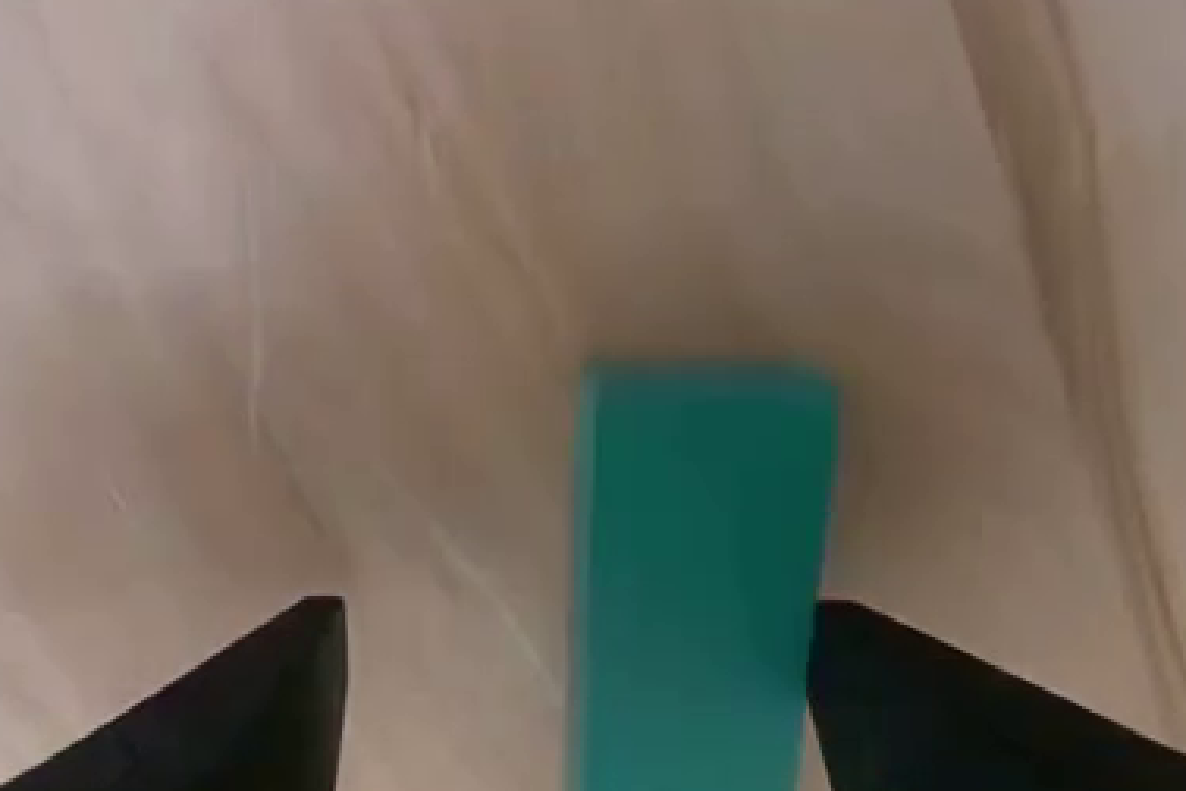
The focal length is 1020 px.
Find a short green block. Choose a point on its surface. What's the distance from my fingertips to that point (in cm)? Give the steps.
Where the fingertips would meet: at (582, 662), depth ~ 11.0 cm
Short green block: at (707, 437), depth ~ 10.2 cm
Forward = object depth - fingertip depth = 10.2 - 11.0 = -0.8 cm
Right of the fingertips ~ 1.2 cm
Down from the fingertips ~ -2.4 cm
Distance = sqrt(forward**2 + right**2 + down**2) = sqrt((-0.8)**2 + 1.2**2 + (-2.4)**2) = 2.8 cm
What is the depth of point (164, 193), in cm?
10.2
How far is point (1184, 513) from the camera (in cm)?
12.0
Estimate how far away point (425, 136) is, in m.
0.102
